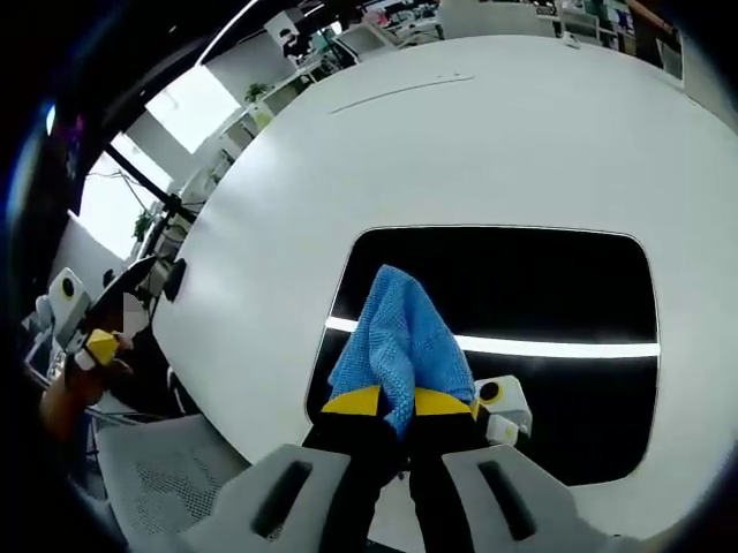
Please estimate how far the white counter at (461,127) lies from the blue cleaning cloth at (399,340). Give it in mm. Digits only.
245
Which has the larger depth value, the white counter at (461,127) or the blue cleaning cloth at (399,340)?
white counter
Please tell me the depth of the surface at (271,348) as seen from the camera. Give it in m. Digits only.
0.194
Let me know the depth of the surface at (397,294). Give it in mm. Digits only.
119
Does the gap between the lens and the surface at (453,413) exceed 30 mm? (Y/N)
Y
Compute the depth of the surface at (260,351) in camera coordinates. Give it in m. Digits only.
0.198
